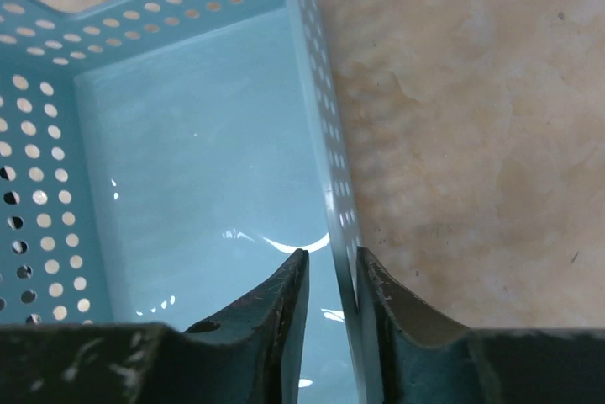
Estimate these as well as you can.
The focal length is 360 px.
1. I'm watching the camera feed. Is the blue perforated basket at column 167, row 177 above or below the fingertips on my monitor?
above
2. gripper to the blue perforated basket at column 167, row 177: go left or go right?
left
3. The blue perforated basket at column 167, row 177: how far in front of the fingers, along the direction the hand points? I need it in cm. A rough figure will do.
9
